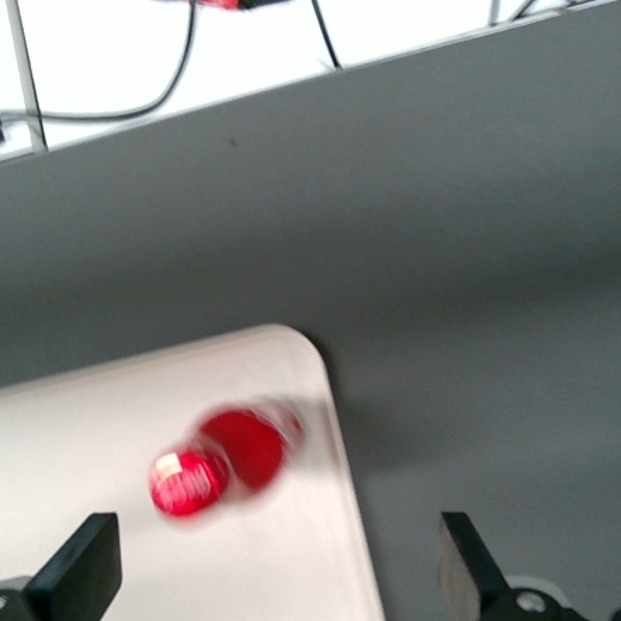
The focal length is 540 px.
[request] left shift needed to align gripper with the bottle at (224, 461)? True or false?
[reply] True
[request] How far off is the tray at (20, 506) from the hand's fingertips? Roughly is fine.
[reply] 0.31 metres
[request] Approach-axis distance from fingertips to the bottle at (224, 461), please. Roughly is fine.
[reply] 0.09 metres
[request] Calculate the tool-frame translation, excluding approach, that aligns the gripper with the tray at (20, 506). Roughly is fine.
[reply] 0.20 metres left / 0.10 metres down
